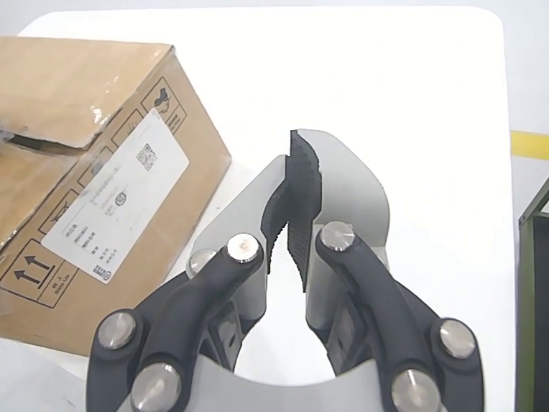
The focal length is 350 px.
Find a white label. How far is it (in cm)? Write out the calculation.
Location: (100, 226)
Edges: (72, 263), (175, 139)
Span in pixels = √((175 − 72)² + (263 − 139)²) = 161 px
Physical span ≈ 12.9 cm
Depth = focal length × physical span ÷ span in pixels = 350 × 12.9 ÷ 161 = 28.0 cm
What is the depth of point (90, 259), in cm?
26.5
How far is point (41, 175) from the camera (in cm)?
23.2
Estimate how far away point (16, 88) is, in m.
0.31
